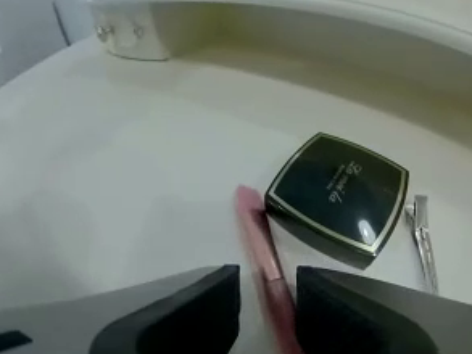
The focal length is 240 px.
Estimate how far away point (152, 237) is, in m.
0.126
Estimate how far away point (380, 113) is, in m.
0.205
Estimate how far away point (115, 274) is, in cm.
10.9
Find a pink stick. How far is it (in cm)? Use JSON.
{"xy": [264, 274], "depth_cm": 11.2}
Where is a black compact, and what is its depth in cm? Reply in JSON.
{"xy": [337, 198], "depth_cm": 12.2}
